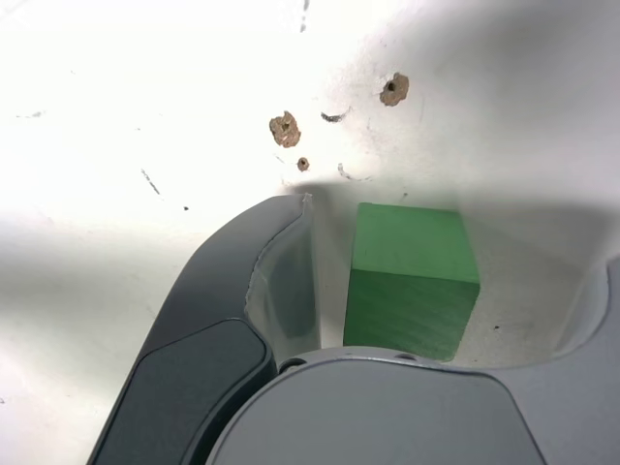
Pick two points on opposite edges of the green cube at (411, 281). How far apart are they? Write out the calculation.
Physical size ≈ 3.7 cm
Edge pixels: (351, 274), (479, 289)
Apparent size = √((479 - 351)² + (289 - 274)²) = 129 px
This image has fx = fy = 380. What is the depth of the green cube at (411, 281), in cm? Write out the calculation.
Distance from the camera = focal length · physical size / apparent size = 380 · 3.7 / 129 = 10.9 cm
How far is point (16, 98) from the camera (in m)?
0.14
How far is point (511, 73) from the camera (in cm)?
11.2
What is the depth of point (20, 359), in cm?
26.5
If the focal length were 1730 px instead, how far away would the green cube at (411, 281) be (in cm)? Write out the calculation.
Distance from the camera = focal length · physical size / apparent size = 1730 · 3.7 / 129 = 49.6 cm
